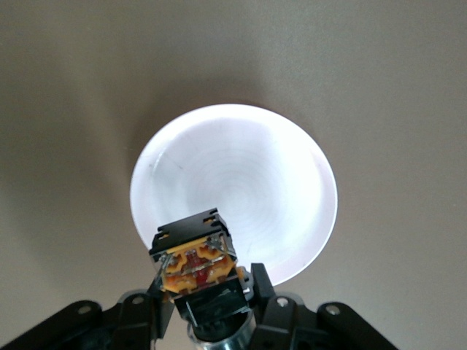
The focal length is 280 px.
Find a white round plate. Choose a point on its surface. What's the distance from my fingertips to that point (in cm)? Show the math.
Where the fingertips would meet: pixel (216, 278), depth ≈ 16.4 cm
White round plate: pixel (238, 160), depth ≈ 24.9 cm
Forward = object depth - fingertip depth = 24.9 - 16.4 = 8.5 cm
Right of the fingertips ≈ 1.4 cm
Down from the fingertips ≈ -7.4 cm
Straight-line distance = sqrt(forward^2 + right^2 + down^2) = sqrt(8.5^2 + 1.4^2 + (-7.4)^2) = 11.4 cm
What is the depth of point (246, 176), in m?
0.253
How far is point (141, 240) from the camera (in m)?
0.292
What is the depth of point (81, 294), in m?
0.321
